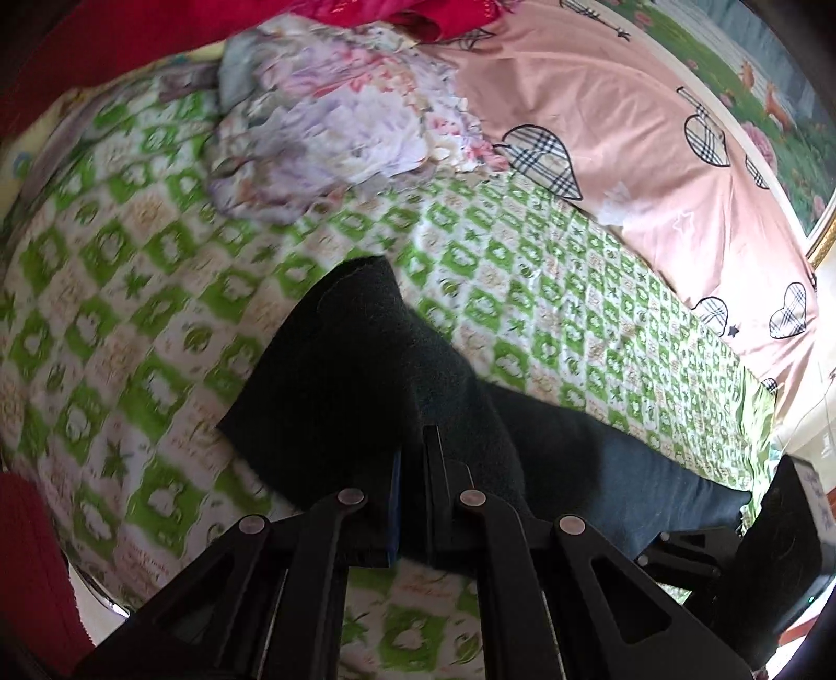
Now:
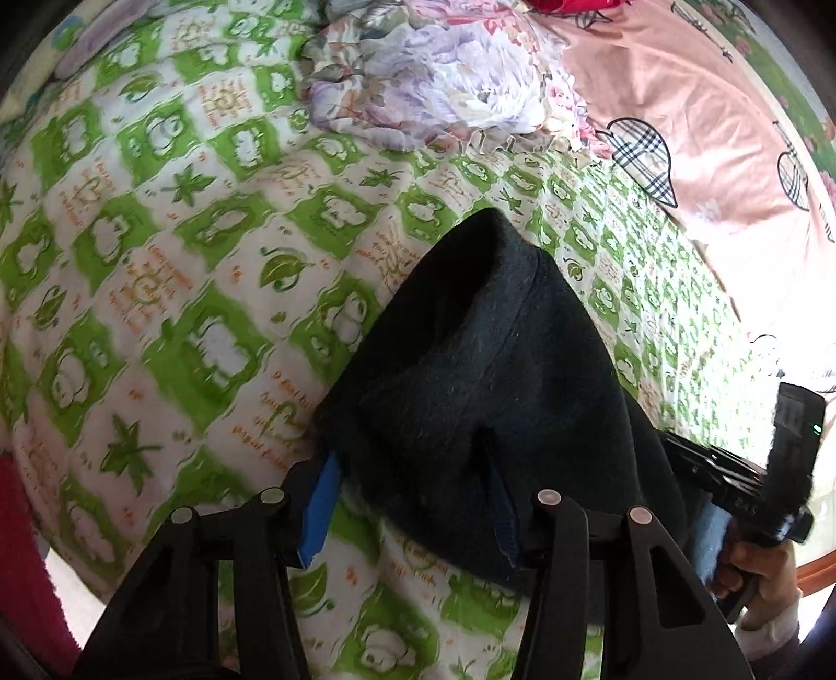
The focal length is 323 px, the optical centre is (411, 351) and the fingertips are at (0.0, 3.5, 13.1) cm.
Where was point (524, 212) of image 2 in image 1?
[396, 249]
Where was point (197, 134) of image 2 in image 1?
[134, 244]
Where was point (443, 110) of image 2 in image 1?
[322, 176]
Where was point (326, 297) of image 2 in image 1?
[227, 351]
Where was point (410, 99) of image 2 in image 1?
[291, 174]
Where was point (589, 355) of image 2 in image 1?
[422, 367]
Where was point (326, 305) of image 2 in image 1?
[227, 356]
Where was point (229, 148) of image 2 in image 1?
[157, 250]
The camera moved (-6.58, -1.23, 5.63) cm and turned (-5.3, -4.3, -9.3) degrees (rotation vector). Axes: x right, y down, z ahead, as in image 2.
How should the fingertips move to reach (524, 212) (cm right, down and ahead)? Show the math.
Match in image 1: (396, 249)
Lens distortion: too large to triangulate
Estimated depth ≈ 23.5 cm
Right of the camera ≈ 9.3 cm
Down from the camera ≈ -11.3 cm
Offset = (right, down, depth) − fingertips = (9.3, -11.3, 23.5) − (0.0, 3.5, 13.1) = (9.3, -14.8, 10.4) cm
Between the fingers? no
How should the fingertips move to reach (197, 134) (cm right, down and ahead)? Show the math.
Match in image 1: (134, 244)
Lens distortion: too large to triangulate
Estimated depth ≈ 11.6 cm
Right of the camera ≈ -11.6 cm
Down from the camera ≈ -11.7 cm
Offset = (right, down, depth) − fingertips = (-11.6, -11.7, 11.6) − (0.0, 3.5, 13.1) = (-11.6, -15.2, -1.5) cm
Between the fingers? no
